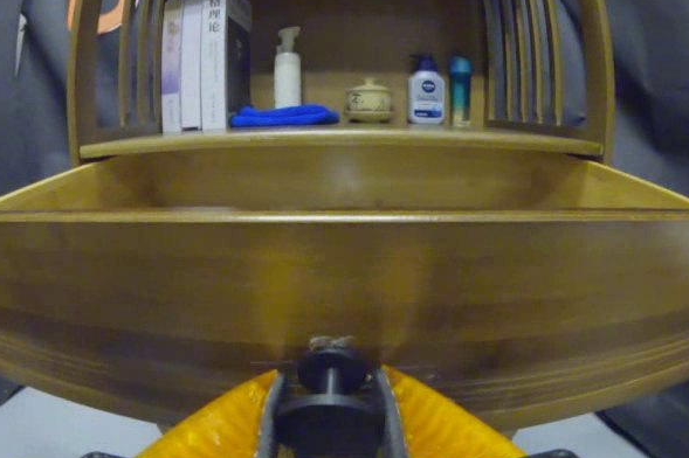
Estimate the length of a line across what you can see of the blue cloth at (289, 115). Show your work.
Actual size ≈ 14.6 cm
Edges: (231, 118), (337, 114)
Apparent size = √((337 − 231)² + (118 − 114)²) = 106 px
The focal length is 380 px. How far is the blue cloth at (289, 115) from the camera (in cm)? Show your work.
Depth = focal length × actual size / apparent size = 380 × 14.6 / 106 = 52.3 cm
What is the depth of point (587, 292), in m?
0.136
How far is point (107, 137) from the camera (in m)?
0.355
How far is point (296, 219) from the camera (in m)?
0.125
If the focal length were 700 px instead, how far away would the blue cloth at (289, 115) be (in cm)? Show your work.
Depth = focal length × actual size / apparent size = 700 × 14.6 / 106 = 96.4 cm
